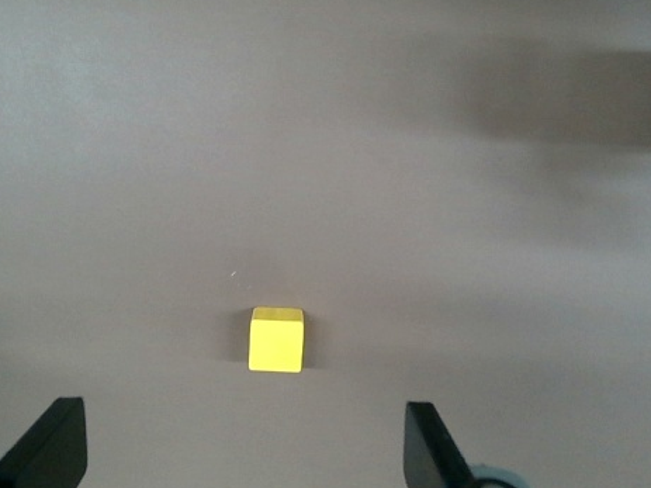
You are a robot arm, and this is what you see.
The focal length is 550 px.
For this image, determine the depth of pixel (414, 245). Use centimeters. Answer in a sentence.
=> I'd say 55.8 cm.
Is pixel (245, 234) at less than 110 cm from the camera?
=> Yes.
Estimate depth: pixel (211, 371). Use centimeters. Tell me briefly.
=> Approximately 56.3 cm.
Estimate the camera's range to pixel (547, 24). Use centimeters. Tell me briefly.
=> Around 53.7 cm.
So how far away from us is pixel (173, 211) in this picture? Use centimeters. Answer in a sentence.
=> Its depth is about 53.9 cm.
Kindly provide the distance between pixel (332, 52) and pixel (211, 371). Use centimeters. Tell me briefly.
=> approx 34.6 cm
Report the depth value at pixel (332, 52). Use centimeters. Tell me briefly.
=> Around 52.8 cm.
